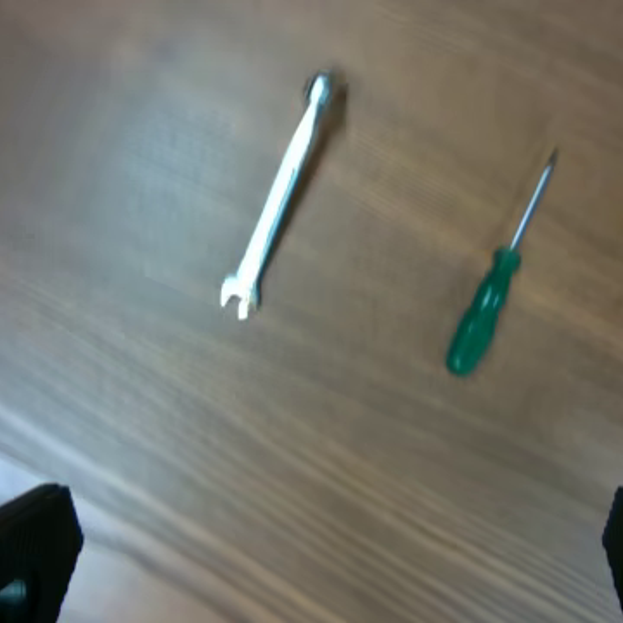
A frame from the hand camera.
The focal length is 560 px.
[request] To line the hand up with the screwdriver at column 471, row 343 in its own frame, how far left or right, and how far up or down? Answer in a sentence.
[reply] The in-plane displacement from the gripper axis to the screwdriver at column 471, row 343 amounts to 6.6 cm to the right and 7.3 cm down.
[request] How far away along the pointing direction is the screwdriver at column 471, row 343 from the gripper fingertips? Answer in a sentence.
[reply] Measured along the approach axis, the fingertips are short of the screwdriver at column 471, row 343 by 18.9 cm.
